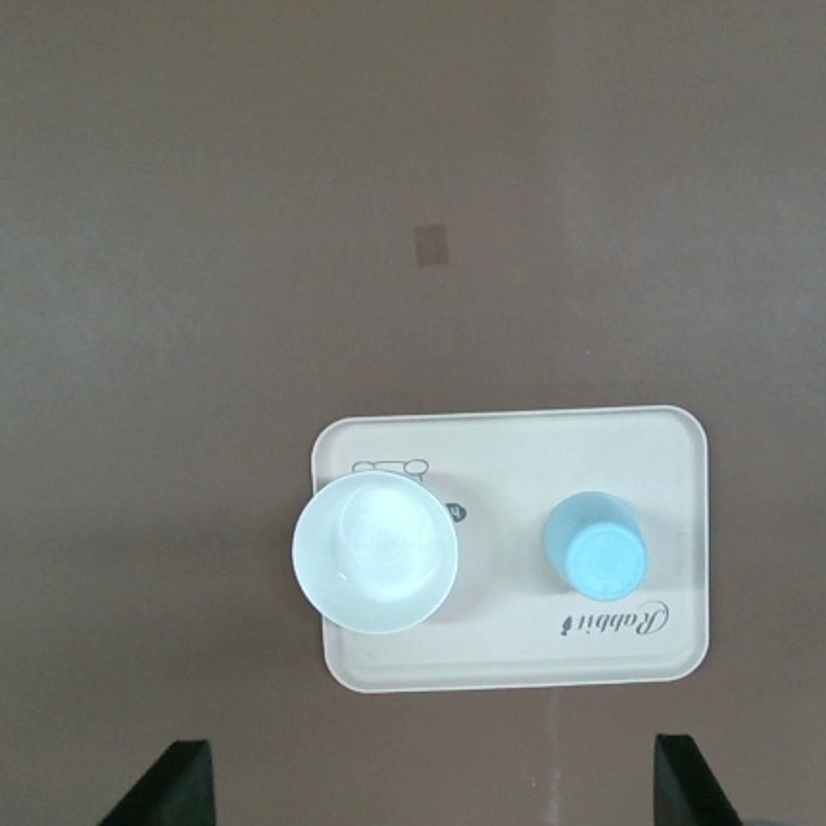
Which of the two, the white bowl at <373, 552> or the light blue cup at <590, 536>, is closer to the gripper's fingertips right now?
The light blue cup

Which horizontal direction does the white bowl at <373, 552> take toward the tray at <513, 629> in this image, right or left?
Right

